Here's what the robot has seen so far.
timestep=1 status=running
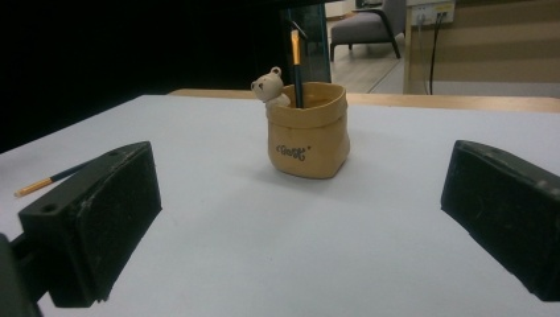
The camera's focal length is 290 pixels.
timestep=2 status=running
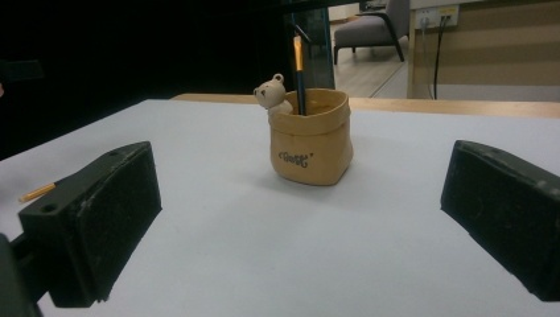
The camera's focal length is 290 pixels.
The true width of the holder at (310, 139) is 74 millimeters.
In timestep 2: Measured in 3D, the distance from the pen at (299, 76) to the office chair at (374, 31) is 3289 millimeters.
